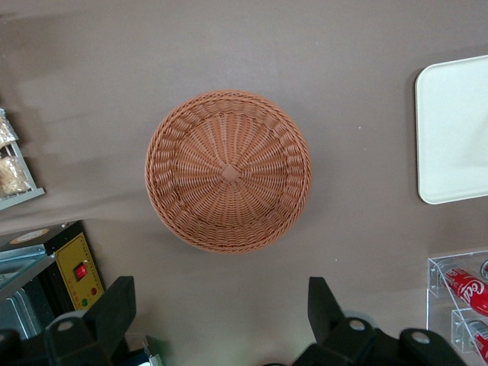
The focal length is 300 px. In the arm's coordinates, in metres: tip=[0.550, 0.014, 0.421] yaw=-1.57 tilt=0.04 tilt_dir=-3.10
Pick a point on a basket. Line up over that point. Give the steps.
Basket: at (229, 171)
Where the gripper would land: (237, 170)
Offset right in the image: about -0.015 m
Offset up in the image: about -0.001 m
Image right, in the arm's axes = (cos(yaw), sin(yaw)) = (cos(-1.57), sin(-1.57)) = (0.001, -1.000)
Image up, in the arm's axes = (-sin(yaw), cos(yaw)) = (1.000, 0.001)
Move = offset right * image right + offset up * image up = -0.015 * (0.001, -1.000) + (-0.001) * (1.000, 0.001) = (-0.001, 0.015) m
Target = tip + move = (0.550, 0.014) + (-0.001, 0.015) = (0.549, 0.029) m
Length of the move = sqrt((-0.001)^2 + 0.015^2) = 0.015 m
Lined up already (within 0.02 m)? 0.015 < 0.02, so yes
